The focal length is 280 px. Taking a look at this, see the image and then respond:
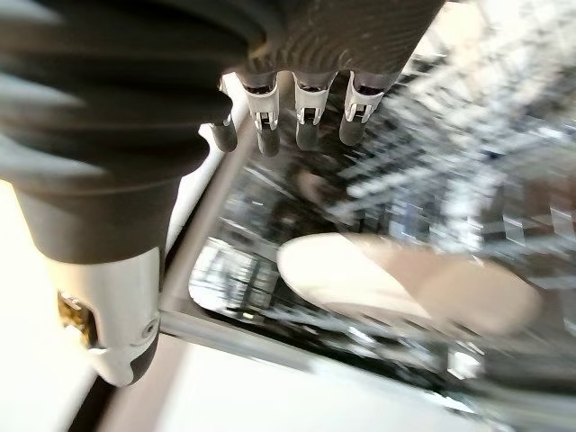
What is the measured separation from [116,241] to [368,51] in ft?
0.292

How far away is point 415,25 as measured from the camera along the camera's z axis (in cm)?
7.7

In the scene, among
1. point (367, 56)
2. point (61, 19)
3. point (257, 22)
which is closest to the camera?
point (61, 19)

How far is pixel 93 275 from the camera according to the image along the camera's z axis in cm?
7.5

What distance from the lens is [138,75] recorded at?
55mm

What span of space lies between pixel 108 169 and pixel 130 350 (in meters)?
0.067

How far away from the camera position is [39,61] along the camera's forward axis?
4.5cm

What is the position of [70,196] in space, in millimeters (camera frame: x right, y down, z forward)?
(-44, -7, 62)

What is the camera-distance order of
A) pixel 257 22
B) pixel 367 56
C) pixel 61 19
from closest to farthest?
1. pixel 61 19
2. pixel 257 22
3. pixel 367 56

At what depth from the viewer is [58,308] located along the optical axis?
0.085 m

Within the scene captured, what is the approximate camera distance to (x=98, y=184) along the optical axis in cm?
6.2

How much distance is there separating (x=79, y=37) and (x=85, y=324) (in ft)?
0.251

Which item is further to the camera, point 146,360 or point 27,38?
point 146,360

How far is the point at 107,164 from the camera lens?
0.202 ft

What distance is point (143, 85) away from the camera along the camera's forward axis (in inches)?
2.26

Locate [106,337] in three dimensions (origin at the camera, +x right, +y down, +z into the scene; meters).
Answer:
(-0.052, 0.034, 0.090)

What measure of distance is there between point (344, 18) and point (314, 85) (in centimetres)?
4.8

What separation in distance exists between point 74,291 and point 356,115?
0.493 feet

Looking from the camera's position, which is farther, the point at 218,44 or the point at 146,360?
the point at 146,360

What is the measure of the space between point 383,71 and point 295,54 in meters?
0.031

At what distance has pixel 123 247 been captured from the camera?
0.254 ft

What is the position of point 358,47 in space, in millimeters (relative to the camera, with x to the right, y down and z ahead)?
(24, -53, 82)
